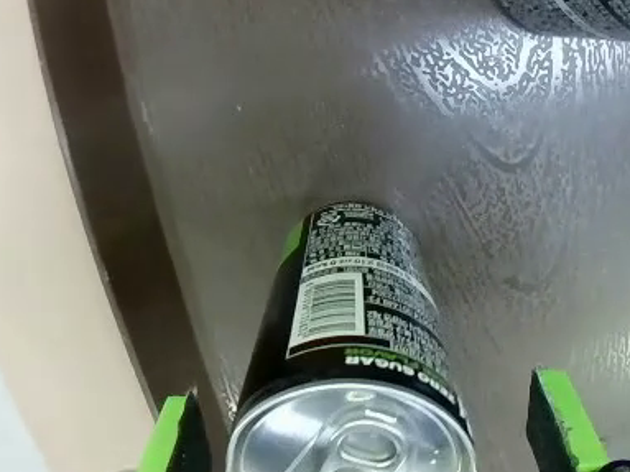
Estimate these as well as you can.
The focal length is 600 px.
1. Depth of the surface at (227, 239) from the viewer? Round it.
approximately 9in
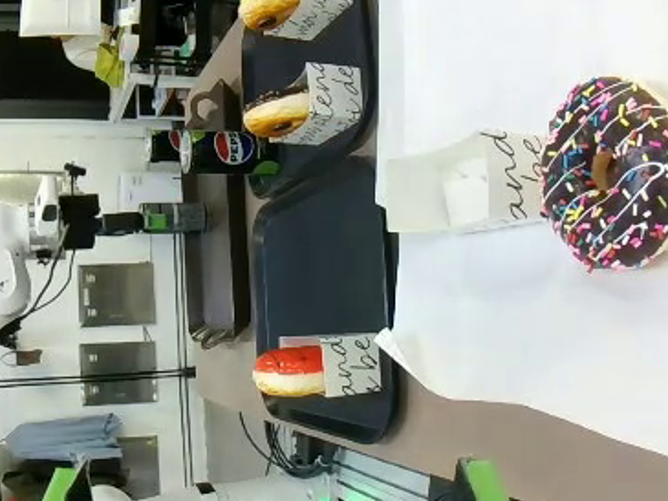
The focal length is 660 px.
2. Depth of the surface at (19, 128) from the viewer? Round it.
approximately 151in
